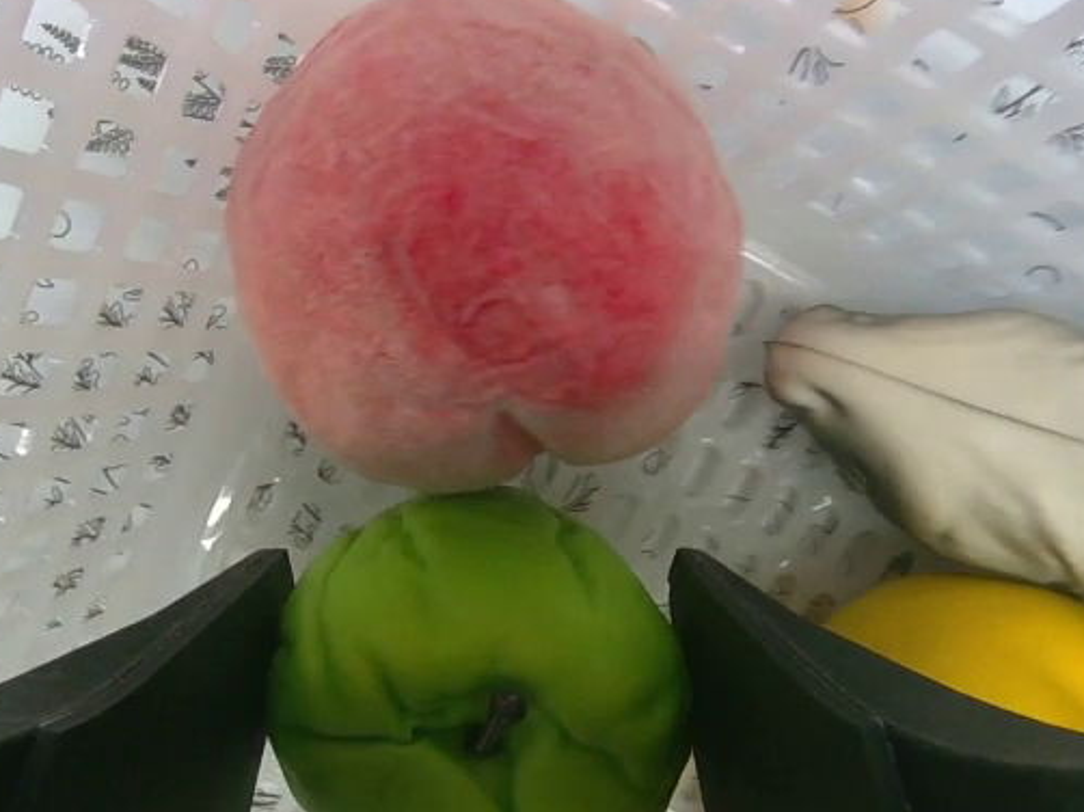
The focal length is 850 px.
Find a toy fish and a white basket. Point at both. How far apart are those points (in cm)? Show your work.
Toy fish: at (1007, 435), depth ≈ 12.6 cm
White basket: at (42, 430), depth ≈ 11.9 cm
Offset in the image plane ≈ 14.1 cm
Depth offset = 12.6 - 11.9 = 0.7 cm
Straight-line distance = √(offset in the image plane² + depth offset²) = √(14.1² + 0.7²) = 14.1 cm
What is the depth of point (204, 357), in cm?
15.0
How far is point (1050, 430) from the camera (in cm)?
12.3
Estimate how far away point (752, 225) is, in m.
0.157
